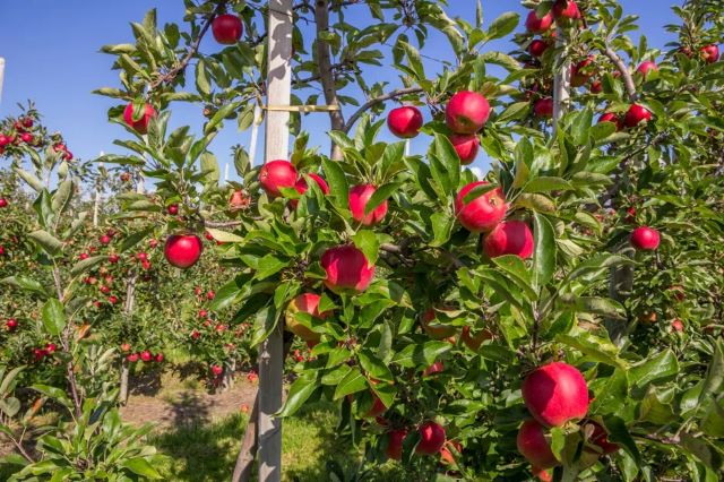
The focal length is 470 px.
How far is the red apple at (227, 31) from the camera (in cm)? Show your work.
Opposite edges: (211, 29), (243, 29)
True size ≈ 10.9 cm
Size in the image = 243 − 211 = 32 px
Depth = focal length × true size / size in the image = 470 × 10.9 / 32 = 160.1 cm
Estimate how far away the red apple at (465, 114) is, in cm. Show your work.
Opposite edges: (445, 112), (490, 112)
True size ≈ 11.8 cm
Size in the image = 490 − 445 = 45 px
Depth = focal length × true size / size in the image = 470 × 11.8 / 45 = 123.2 cm
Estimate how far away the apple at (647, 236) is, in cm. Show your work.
Opposite edges: (630, 238), (660, 238)
True size ≈ 13.9 cm
Size in the image = 660 − 630 = 30 px
Depth = focal length × true size / size in the image = 470 × 13.9 / 30 = 217.8 cm
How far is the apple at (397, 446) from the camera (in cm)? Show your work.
Opposite edges: (398, 429), (394, 459)
True size ≈ 10.3 cm
Size in the image = √((398 − 394)² + (459 − 429)²) = 30 px
Depth = focal length × true size / size in the image = 470 × 10.3 / 30 = 161.4 cm
